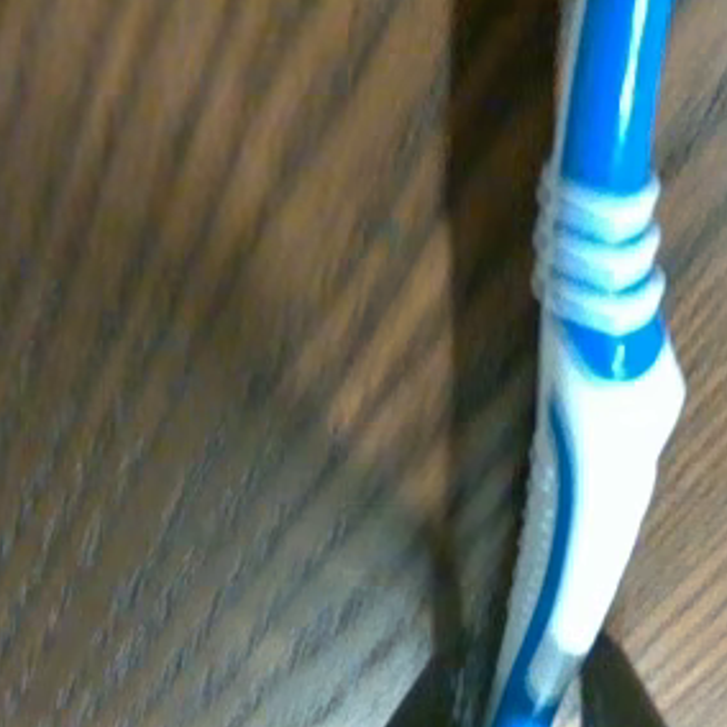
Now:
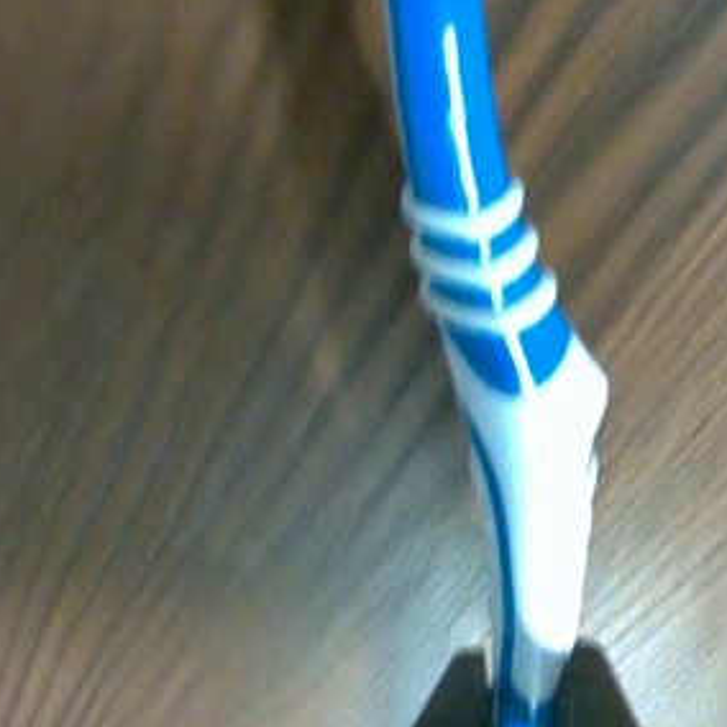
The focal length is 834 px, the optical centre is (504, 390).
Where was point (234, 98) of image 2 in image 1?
[109, 405]
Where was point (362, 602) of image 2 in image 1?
out of view
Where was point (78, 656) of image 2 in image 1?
out of view
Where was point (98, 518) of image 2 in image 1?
out of view
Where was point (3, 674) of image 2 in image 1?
out of view
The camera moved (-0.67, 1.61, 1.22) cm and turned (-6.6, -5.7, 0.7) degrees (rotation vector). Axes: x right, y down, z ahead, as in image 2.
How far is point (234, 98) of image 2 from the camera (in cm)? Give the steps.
In image 1: (109, 405)
Lens distortion: small
With the camera's turn undone = (109, 405) rotated by (6.6, 5.7, -0.7) degrees = (205, 314)
Parallax in y = 314 - 98 = 216 px
Pixels from centre = 314 - 390 = -76 px
Depth = (focal length × move down - pixels from centre × move ahead) / parallax = (834 × 1.61 - (-76) × 1.22) / 216 = (1342.74 - (-92.72)) / 216 = 1435.46 / 216 = 6.6 cm
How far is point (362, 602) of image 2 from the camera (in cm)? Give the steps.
In image 1: out of view, so can't triangulate
Estimated depth ≈ 10.6 cm
